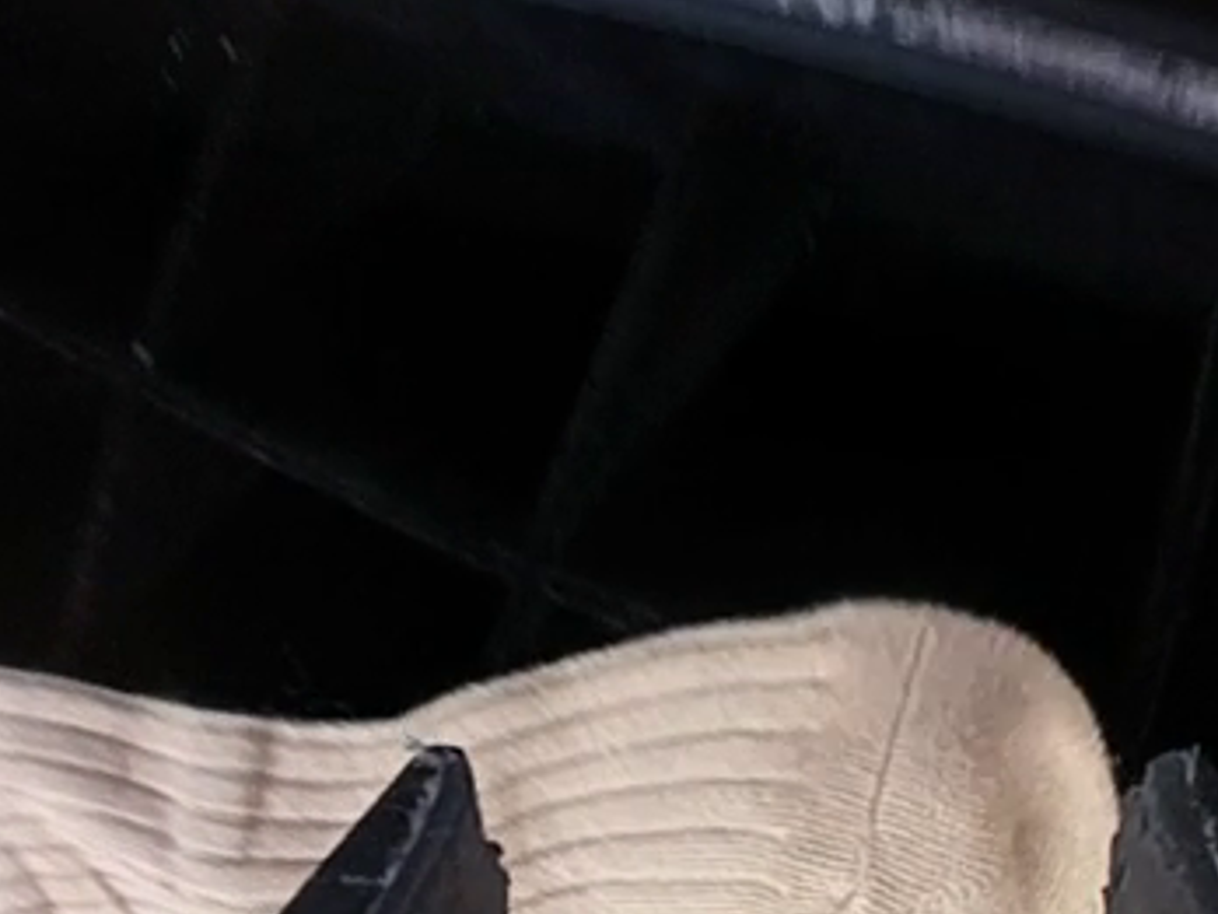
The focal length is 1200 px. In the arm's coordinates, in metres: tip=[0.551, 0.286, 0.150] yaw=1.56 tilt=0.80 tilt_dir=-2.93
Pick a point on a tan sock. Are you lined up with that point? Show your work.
Tan sock: at (806, 842)
Going straight down, the gripper lands at: (904, 753)
Gap right in the picture ≈ -0.012 m
Gap up in the picture ≈ -0.011 m
Picture right, in the arm's axes = (cos(yaw), sin(yaw)) = (cos(1.56), sin(1.56)) = (0.011, 1.000)
Picture up, in the arm's axes = (-sin(yaw), cos(yaw)) = (-1.000, 0.011)
Move = gap right × picture right + gap up × picture up = -0.012 × (0.011, 1.000) + (-0.011) × (-1.000, 0.011) = (0.011, -0.012) m
New position = tip + move = (0.551, 0.286) + (0.011, -0.012) = (0.562, 0.274) m
Distance to move = √(0.011² + (-0.012)²) = 0.016 m
Lined up (within 0.02 m)? 0.016 < 0.02, so yes
